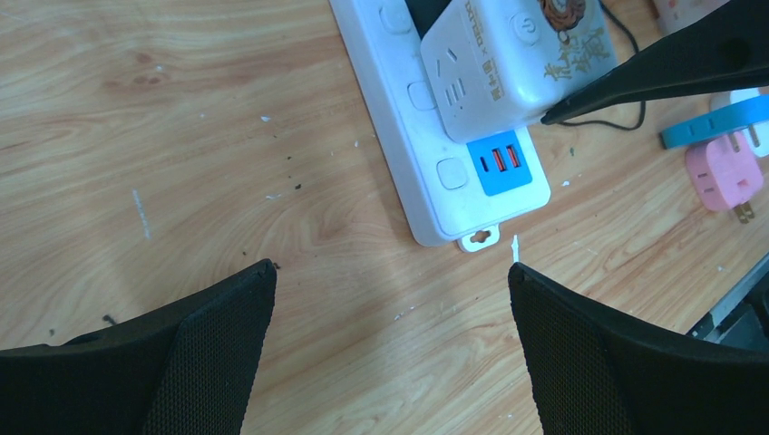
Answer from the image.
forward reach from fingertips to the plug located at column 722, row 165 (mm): 155
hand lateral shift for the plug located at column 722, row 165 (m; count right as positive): 0.260
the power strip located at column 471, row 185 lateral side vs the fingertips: right
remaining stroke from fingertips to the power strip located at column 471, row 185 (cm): 5.9
